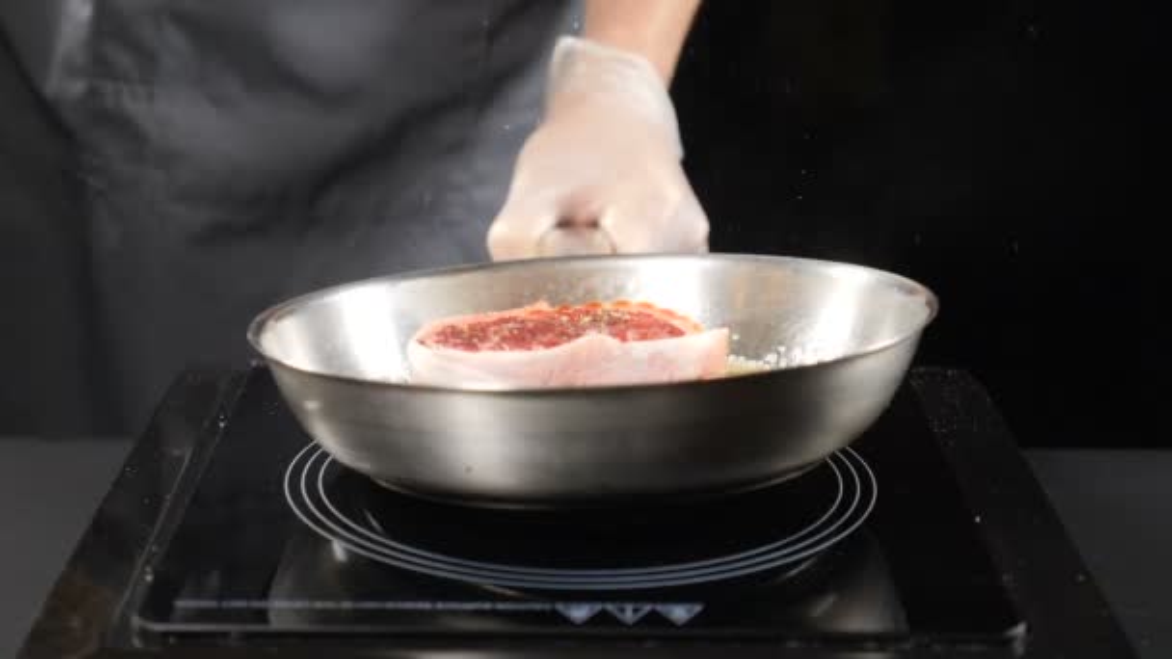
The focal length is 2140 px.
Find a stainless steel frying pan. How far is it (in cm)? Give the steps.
Pixel: (602, 422)
Edges: (284, 394), (908, 365)
Apparent size = sqrt((908 - 284)^2 + (394 - 365)^2) = 625 px
Real size ≈ 21.1 cm
Distance = focal length * real size / apparent size = 2140 * 21.1 / 625 = 72.2 cm
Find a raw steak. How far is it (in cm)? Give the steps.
Pixel: (565, 347)
Edges: (407, 351), (727, 343)
Apparent size = sqrt((727 - 407)^2 + (351 - 343)^2) = 320 px
Real size ≈ 12.2 cm
Distance = focal length * real size / apparent size = 2140 * 12.2 / 320 = 81.6 cm
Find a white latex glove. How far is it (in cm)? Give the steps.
Pixel: (600, 164)
Edges: (585, 251), (621, 51)
Apparent size = sqrt((621 - 585)^2 + (251 - 51)^2) = 203 px
Real size ≈ 10.4 cm
Distance = focal length * real size / apparent size = 2140 * 10.4 / 203 = 109.6 cm
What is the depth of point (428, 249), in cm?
132.0
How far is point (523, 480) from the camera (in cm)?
70.9
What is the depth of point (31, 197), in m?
1.292
